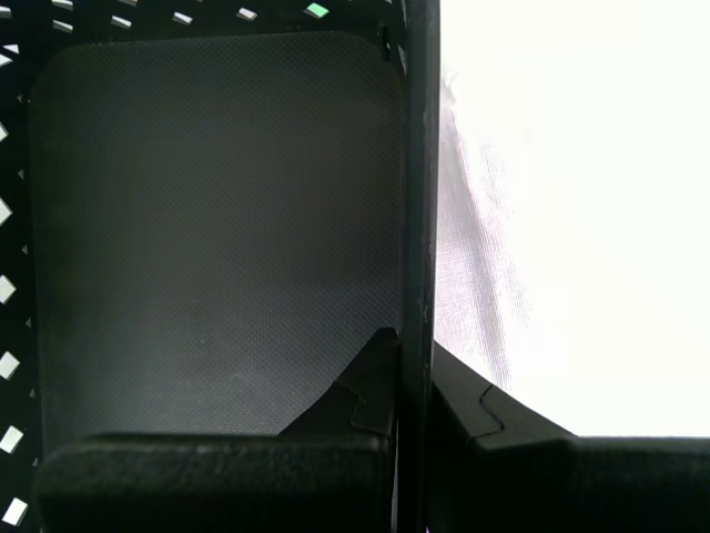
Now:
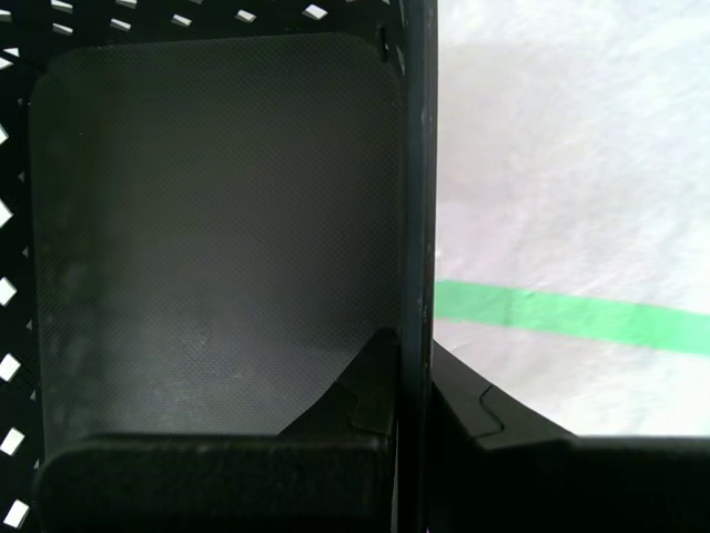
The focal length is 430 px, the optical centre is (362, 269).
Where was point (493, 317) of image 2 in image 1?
out of view
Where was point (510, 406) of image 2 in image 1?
on the gripper
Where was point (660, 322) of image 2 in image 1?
out of view
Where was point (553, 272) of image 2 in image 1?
out of view
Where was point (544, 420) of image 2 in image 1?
on the gripper
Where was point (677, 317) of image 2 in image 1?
out of view
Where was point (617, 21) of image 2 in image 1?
out of view
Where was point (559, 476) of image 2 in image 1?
on the gripper
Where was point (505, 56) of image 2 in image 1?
out of view
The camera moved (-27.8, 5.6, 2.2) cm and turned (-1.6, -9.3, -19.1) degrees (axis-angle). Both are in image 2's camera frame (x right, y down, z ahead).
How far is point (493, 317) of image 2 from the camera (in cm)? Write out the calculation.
Match in image 1: out of view, so can't triangulate
Depth ≈ 20.9 cm
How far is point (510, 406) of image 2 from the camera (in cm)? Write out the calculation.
Match in image 1: it moves with the camera, so can't triangulate
Depth ≈ 6.6 cm
